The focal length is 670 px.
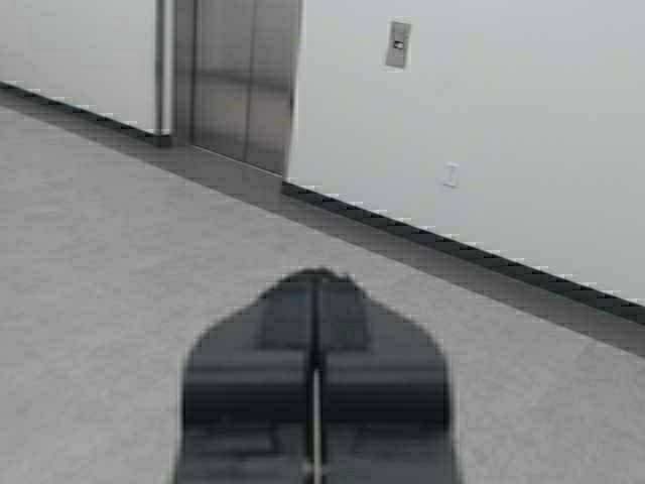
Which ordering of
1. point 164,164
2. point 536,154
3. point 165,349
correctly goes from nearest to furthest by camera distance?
point 165,349, point 536,154, point 164,164

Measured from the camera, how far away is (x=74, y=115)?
454.1 centimetres

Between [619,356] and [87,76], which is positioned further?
[87,76]

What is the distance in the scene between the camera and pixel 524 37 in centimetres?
263.5

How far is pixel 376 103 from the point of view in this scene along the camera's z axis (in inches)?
122.49

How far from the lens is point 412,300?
2.583 metres

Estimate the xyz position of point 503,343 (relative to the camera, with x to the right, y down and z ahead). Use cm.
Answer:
(62.9, 29.8, 236.2)

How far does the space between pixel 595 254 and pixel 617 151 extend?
41.9 cm

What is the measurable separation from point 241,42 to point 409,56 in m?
1.236

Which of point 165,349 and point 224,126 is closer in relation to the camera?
point 165,349

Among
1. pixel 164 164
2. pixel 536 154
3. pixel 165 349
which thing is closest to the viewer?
pixel 165 349

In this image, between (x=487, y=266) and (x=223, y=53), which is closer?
(x=487, y=266)

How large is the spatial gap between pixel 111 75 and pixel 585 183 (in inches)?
117.35

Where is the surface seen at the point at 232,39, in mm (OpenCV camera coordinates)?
(-531, -1253, 3820)

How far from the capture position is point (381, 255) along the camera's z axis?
298.6cm

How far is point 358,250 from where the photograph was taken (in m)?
2.991

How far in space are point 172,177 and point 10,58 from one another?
2.134 metres

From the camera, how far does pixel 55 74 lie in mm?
4553

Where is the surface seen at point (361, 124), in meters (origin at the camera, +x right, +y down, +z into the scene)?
(0.172, -0.642, 3.192)

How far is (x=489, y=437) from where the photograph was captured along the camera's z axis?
185.2 centimetres

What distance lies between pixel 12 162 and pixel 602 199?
2.899 meters

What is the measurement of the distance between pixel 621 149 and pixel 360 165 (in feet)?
3.927

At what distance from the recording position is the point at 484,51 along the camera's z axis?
108.10 inches
